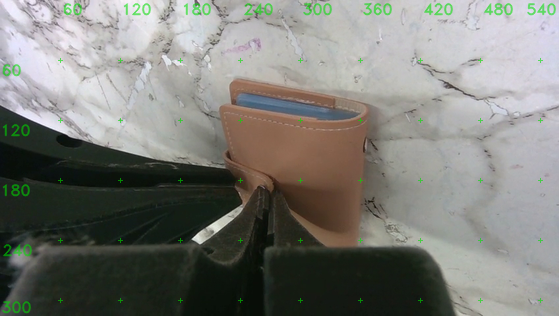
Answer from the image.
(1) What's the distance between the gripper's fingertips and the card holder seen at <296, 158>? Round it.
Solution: Around 1 in
